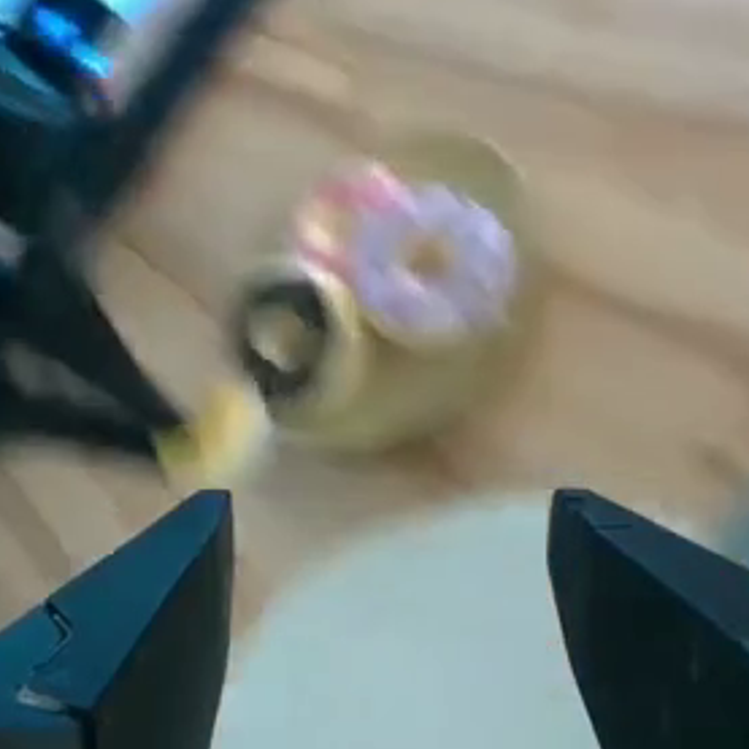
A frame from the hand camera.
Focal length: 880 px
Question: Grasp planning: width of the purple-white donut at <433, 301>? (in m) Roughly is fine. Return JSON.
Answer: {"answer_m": 0.08}

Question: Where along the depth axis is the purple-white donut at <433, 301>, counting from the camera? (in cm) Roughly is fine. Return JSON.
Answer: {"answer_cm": 44}

